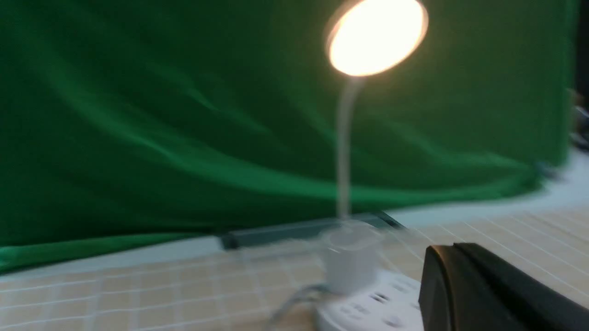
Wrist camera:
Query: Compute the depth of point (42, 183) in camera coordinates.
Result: 21.0 inches
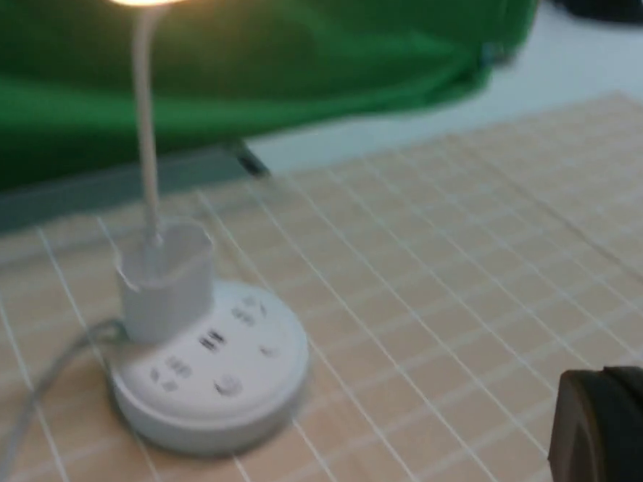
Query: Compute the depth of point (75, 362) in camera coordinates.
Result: 19.1 inches
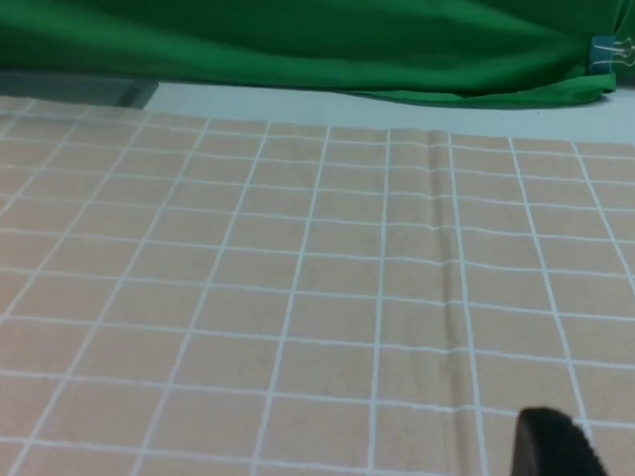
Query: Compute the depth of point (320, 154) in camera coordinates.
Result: 19.4 inches
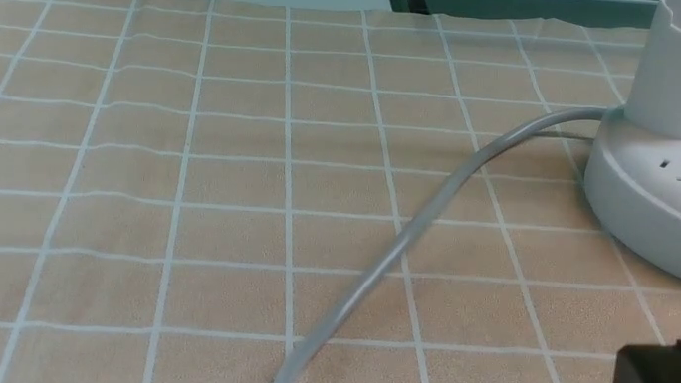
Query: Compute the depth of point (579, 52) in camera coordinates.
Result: 22.6 inches
